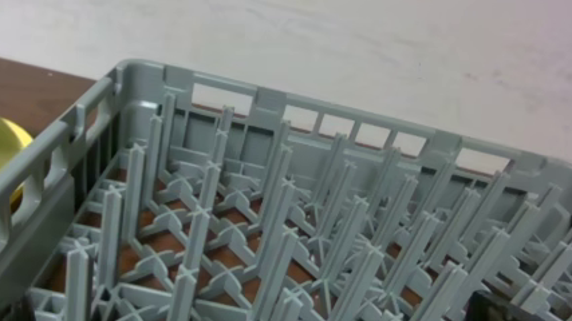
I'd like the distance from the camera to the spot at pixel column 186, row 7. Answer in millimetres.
Its depth is about 550 millimetres.
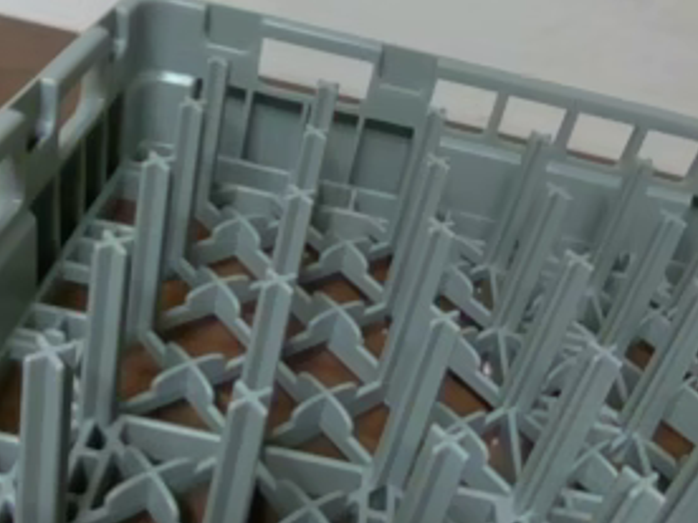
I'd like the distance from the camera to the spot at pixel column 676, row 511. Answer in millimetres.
Its depth is about 294 millimetres.
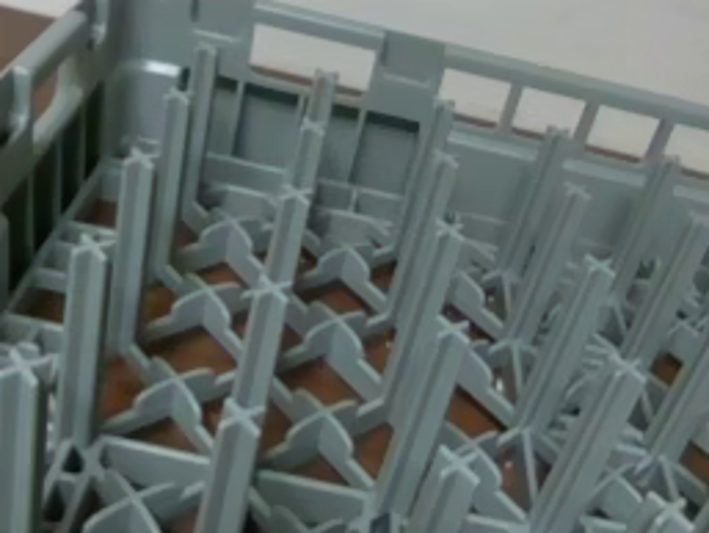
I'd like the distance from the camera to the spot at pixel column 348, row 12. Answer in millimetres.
Its depth is about 585 millimetres.
